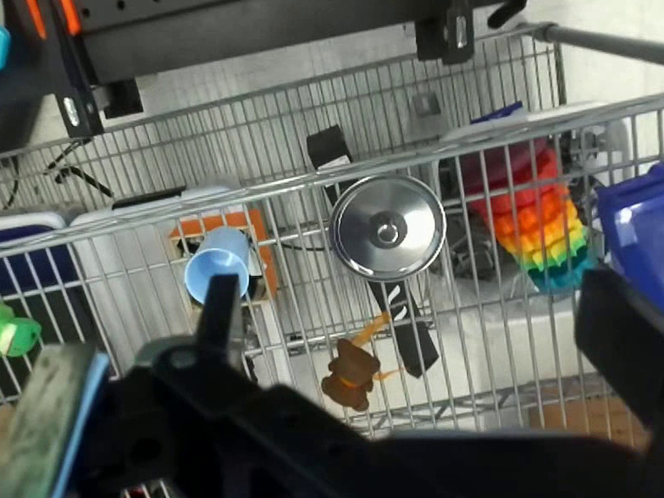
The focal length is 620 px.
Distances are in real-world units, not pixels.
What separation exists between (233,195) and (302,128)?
0.645 metres

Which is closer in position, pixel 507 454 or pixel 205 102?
pixel 507 454

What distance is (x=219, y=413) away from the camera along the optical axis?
0.095 m

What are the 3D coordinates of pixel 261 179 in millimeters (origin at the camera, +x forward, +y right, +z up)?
(1234, -142, 139)

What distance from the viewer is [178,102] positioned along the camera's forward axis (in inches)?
46.28

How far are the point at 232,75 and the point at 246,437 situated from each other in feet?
3.736

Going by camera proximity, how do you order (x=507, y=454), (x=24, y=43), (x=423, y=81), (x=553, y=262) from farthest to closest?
1. (x=423, y=81)
2. (x=553, y=262)
3. (x=24, y=43)
4. (x=507, y=454)

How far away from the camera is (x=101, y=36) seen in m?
0.458

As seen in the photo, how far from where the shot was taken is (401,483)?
0.245ft

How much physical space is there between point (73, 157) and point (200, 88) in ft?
0.983

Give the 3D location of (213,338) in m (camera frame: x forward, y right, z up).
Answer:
(0.121, -0.023, -0.017)

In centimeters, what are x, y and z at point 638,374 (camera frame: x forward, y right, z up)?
(13.8, 6.6, -2.7)

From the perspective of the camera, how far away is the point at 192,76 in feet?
3.800

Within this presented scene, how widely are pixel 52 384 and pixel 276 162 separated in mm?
1140

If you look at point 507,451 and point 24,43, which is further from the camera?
point 24,43

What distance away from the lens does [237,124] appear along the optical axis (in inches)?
46.84

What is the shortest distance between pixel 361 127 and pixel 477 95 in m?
0.221

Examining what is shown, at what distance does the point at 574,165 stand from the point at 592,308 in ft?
2.731

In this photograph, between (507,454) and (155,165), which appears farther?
(155,165)

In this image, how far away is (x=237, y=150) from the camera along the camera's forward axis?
3.977 feet

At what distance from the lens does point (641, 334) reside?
5.38 inches

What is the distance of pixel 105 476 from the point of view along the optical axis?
109mm

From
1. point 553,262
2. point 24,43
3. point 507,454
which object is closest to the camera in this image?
point 507,454
